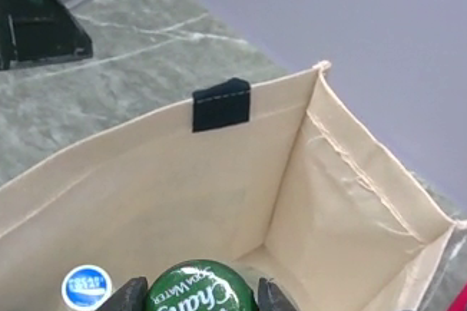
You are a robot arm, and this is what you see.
- When the blue label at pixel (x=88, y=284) is moved to the bag at pixel (x=262, y=176), is the motion up or down in the image?
- up
- For the blue label to end up at the bag at pixel (x=262, y=176), does it shift right or left?
- right
- Based on the image, is the blue label more than 60mm across? Reply YES or NO.
- NO
